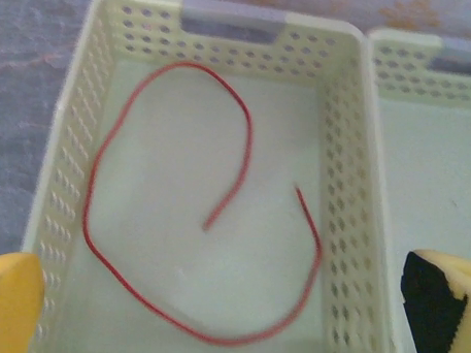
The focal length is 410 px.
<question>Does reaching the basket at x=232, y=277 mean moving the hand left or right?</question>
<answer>right</answer>
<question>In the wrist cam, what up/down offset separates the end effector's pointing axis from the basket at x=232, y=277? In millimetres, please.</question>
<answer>164 down</answer>
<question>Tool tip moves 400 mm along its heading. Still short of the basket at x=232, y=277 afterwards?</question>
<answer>Nope.</answer>
